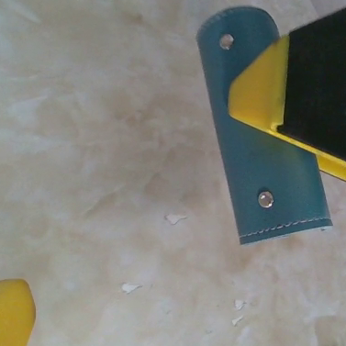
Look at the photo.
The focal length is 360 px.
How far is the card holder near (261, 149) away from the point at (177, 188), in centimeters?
10.3cm
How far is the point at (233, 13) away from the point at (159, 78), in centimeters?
11.5cm
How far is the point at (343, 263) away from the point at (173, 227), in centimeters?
20.1cm
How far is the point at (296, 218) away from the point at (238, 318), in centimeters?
12.1cm
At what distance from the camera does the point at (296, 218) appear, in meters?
0.136m
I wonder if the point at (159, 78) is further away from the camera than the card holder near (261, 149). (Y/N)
Y
